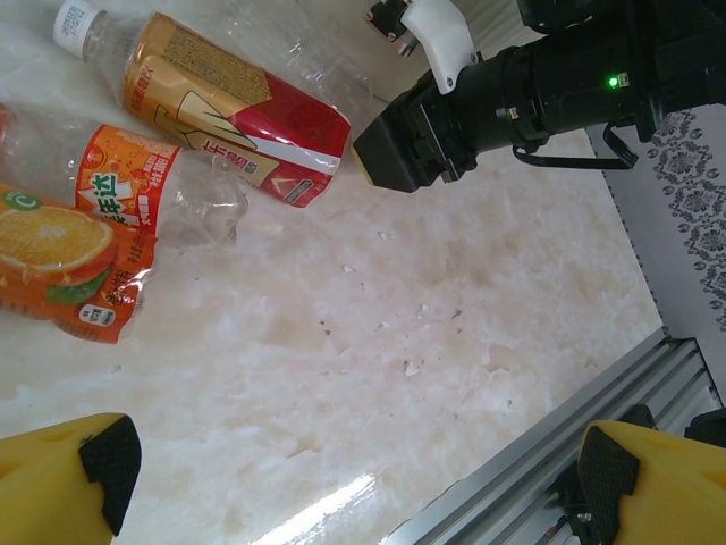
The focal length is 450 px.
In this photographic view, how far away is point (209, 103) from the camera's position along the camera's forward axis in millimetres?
266

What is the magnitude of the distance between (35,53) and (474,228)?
1.250 ft

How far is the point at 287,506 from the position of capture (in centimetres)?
28.6

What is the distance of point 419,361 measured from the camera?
14.75 inches

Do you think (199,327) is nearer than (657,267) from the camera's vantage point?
Yes

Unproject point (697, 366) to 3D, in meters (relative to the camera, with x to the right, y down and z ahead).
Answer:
(0.502, 0.132, 0.649)

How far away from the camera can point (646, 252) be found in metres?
0.691

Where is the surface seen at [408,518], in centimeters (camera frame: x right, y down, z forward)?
(4.0, 18.1, 33.1)

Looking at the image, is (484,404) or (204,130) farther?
(484,404)

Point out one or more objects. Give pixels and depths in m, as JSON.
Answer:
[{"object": "orange-labelled bottles", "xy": [68, 256], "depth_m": 0.204}]

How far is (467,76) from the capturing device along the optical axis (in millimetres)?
277

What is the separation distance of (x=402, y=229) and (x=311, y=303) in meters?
0.119

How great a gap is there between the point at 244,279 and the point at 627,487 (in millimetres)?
266

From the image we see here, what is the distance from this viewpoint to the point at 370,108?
42.2 centimetres

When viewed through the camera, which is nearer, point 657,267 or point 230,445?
point 230,445

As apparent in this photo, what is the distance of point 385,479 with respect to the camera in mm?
329

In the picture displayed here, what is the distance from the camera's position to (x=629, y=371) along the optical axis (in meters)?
0.553

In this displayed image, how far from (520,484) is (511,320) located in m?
0.152
